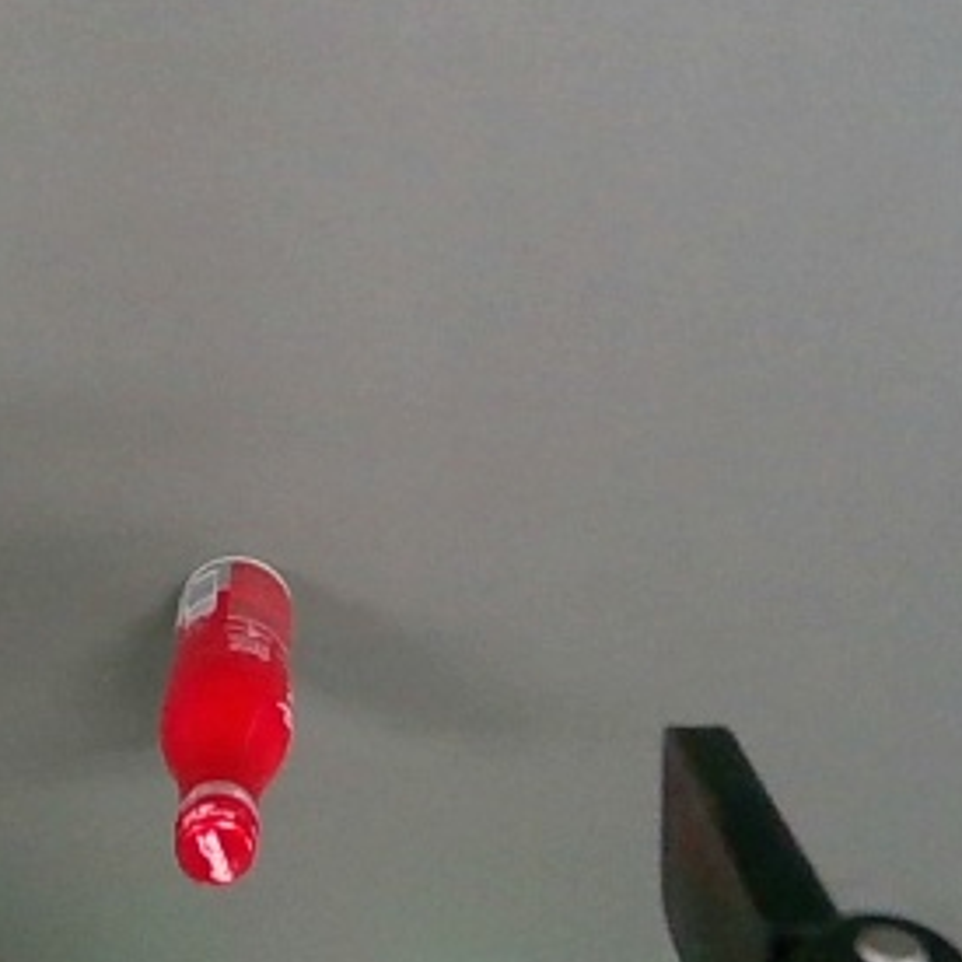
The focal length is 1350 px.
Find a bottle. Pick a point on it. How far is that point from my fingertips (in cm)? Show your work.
Where the fingertips would meet: pixel (249, 755), depth ~ 15.5 cm
Bottle: pixel (229, 701), depth ~ 50.5 cm
Forward = object depth - fingertip depth = 50.5 - 15.5 = 35.0 cm
Right of the fingertips ~ -3.0 cm
Down from the fingertips ~ 10.0 cm
Distance = sqrt(forward**2 + right**2 + down**2) = sqrt(35.0**2 + (-3.0)**2 + 10.0**2) = 36.5 cm
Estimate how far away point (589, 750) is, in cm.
66.1
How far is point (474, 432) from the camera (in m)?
0.62
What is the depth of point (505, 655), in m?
0.65
